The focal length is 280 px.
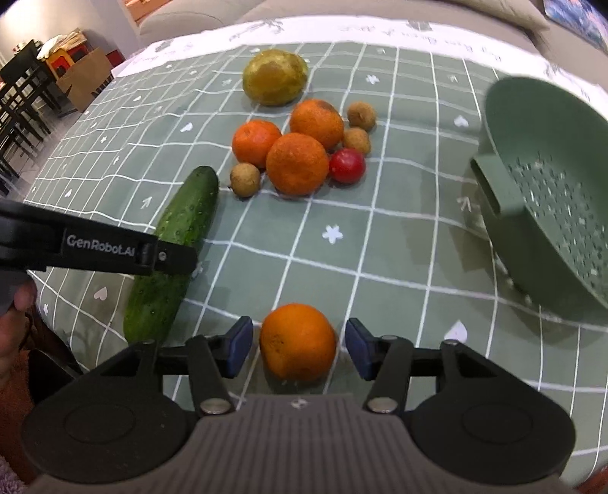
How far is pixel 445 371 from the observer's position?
6.7 cm

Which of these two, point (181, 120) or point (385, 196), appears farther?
point (181, 120)

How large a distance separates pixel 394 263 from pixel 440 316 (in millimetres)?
46

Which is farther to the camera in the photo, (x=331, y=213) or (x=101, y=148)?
(x=101, y=148)

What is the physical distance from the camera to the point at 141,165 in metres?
0.273

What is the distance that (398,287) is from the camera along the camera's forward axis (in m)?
0.174

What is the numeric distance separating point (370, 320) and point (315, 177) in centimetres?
10.3

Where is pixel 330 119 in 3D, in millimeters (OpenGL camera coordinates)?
(22, 104, -198)

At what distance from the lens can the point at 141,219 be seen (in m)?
0.241

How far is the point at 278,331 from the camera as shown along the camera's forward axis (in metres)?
0.127

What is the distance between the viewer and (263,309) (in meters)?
0.184

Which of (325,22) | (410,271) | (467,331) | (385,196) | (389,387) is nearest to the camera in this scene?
(389,387)

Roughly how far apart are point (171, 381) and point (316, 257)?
0.135 m

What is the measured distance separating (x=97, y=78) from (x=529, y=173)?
6.778 feet

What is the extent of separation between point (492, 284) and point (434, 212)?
67 mm

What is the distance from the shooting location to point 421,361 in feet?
0.270

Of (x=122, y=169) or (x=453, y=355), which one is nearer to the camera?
(x=453, y=355)

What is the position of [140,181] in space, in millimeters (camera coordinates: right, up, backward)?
(-171, 80, -263)

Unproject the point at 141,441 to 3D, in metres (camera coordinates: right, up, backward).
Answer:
(-0.031, -0.037, -0.041)

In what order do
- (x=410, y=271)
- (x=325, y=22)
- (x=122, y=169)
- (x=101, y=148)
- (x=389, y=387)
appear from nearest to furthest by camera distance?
(x=389, y=387) → (x=410, y=271) → (x=122, y=169) → (x=101, y=148) → (x=325, y=22)

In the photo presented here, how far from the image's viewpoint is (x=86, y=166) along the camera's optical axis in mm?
315

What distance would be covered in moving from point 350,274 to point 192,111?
0.903ft

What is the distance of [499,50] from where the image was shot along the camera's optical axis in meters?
0.288
